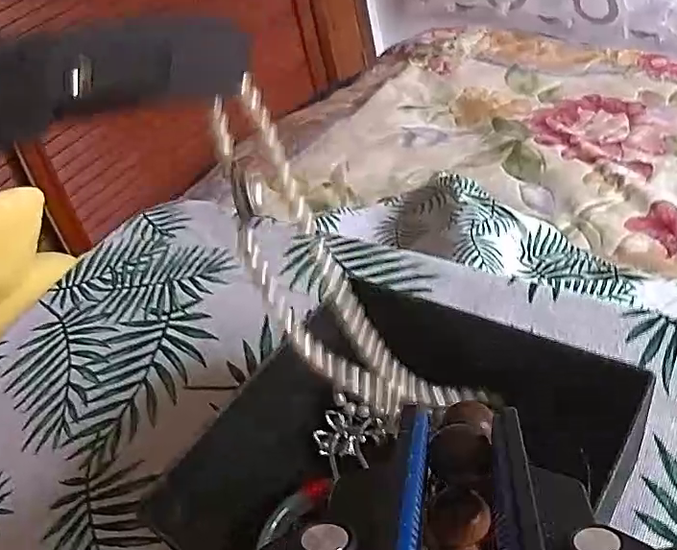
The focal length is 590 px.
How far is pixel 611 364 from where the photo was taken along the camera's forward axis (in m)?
0.171

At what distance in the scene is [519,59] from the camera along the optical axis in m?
1.175

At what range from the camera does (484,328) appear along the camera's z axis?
0.662 feet

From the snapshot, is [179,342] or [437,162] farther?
[437,162]

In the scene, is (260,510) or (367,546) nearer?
(367,546)

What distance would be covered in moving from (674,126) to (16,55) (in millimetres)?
1056

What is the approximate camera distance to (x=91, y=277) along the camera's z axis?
16.13 inches

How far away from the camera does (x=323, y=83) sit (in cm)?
134.5

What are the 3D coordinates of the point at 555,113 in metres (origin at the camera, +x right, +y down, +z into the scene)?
(0.386, -0.297, 0.994)

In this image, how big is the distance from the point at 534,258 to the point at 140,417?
526mm

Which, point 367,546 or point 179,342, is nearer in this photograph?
point 367,546

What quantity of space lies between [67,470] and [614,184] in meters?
0.783

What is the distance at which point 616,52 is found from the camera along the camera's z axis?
1.140 m

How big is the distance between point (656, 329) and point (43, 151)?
89.0 cm

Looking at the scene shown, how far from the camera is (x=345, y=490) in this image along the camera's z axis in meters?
0.093

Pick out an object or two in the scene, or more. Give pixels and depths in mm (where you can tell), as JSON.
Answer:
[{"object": "black box", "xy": [539, 363], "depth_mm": 192}, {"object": "pearl necklace", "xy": [336, 288]}]

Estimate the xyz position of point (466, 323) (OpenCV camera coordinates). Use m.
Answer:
(0.045, 0.017, 0.206)

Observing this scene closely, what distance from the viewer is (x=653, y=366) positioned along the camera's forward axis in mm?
228
